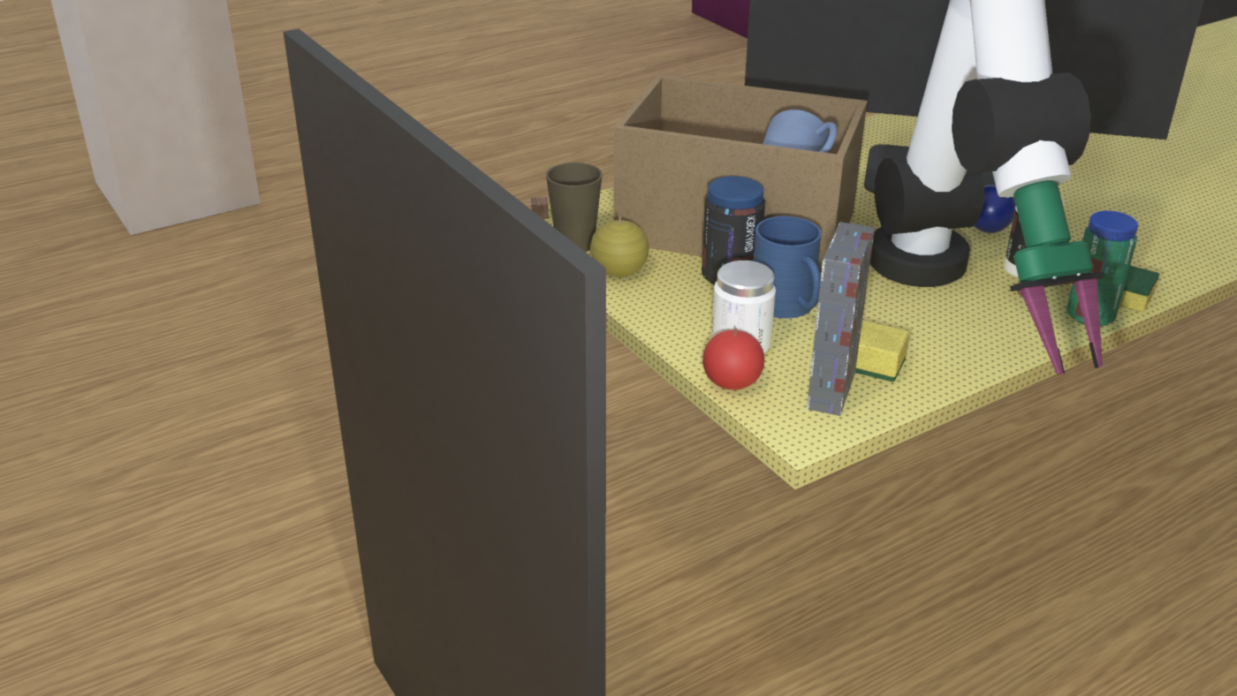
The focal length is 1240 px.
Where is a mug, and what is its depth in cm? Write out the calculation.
Position in the image: (791, 262)
Edges: (786, 318), (788, 216)
Size in pixels = sqrt((788 - 786)**2 + (318 - 216)**2) = 102 px
Actual size ~ 13.0 cm
Depth = focal length * actual size / size in pixels = 1240 * 13.0 / 102 = 158.0 cm
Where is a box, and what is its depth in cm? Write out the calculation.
Position in the image: (839, 317)
Edges: (826, 413), (851, 223)
Size in pixels = sqrt((851 - 826)**2 + (413 - 223)**2) = 192 px
Actual size ~ 21.0 cm
Depth = focal length * actual size / size in pixels = 1240 * 21.0 / 192 = 135.6 cm
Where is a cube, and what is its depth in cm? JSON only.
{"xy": [540, 207], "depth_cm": 175.2}
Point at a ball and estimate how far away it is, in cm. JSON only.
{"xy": [995, 211], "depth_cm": 169.3}
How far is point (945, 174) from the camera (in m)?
1.53
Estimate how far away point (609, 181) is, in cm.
362.6
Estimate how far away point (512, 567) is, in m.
1.34
